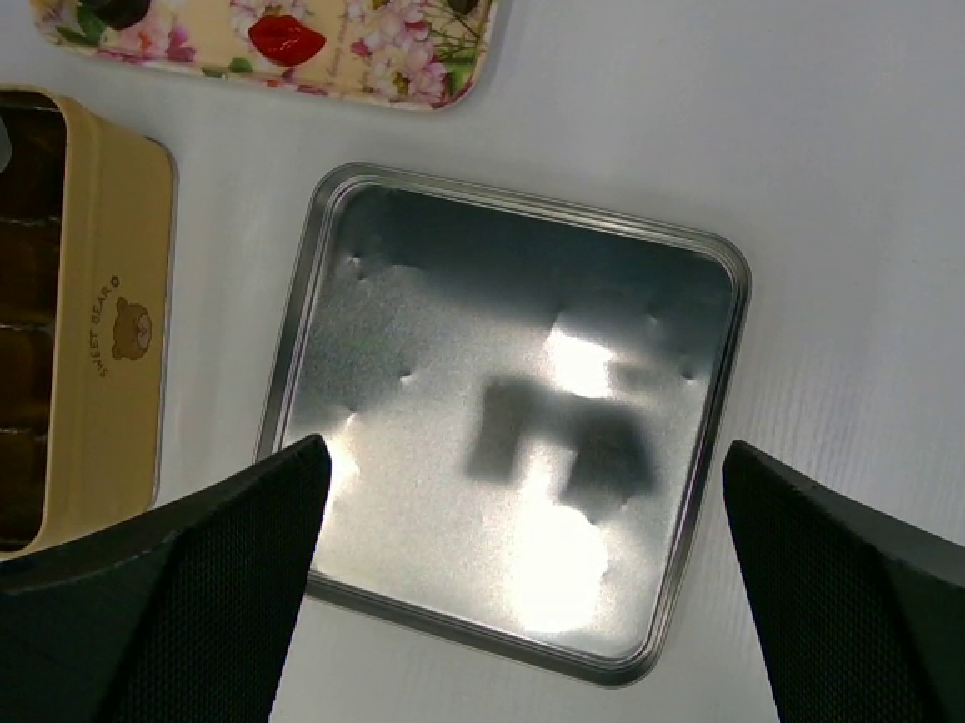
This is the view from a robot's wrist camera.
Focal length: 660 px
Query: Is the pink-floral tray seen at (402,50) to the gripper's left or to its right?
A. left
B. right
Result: A
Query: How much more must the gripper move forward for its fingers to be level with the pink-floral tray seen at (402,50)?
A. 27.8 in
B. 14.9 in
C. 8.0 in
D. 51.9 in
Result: C
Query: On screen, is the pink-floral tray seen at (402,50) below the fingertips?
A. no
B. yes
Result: A
